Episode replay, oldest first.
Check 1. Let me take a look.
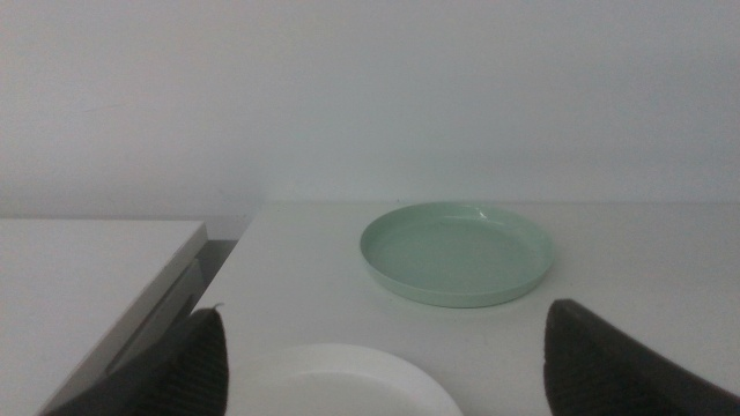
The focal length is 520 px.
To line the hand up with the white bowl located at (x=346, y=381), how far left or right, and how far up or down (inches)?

Left 0.8 inches, then down 7.1 inches

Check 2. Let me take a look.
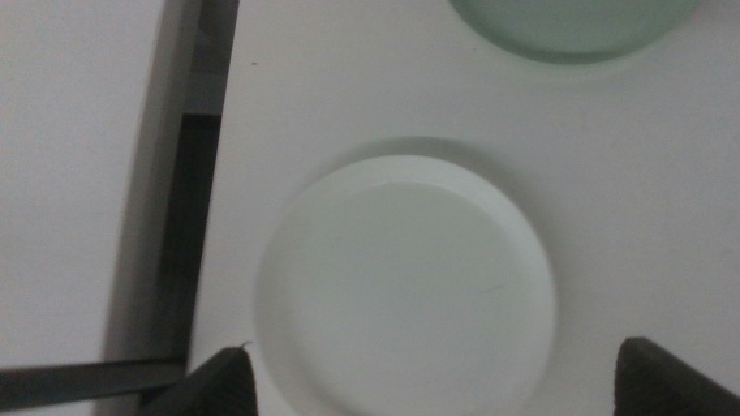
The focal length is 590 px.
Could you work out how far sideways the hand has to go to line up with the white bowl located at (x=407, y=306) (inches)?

Left 0.4 inches

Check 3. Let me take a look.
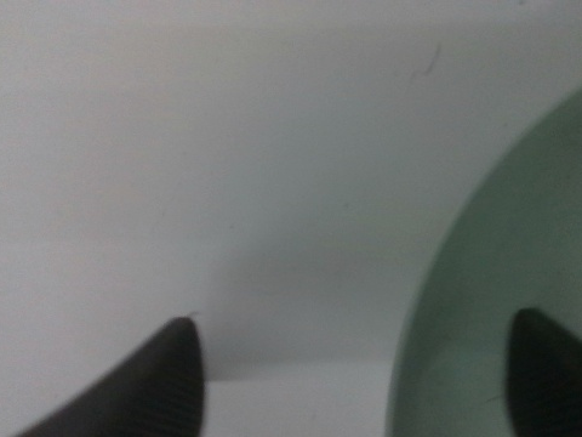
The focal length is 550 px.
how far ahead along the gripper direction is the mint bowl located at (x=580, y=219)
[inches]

About 1.4 inches

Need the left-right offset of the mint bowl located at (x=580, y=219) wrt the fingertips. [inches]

Right 2.4 inches

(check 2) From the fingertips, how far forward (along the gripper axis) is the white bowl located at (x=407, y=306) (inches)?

About 9.1 inches

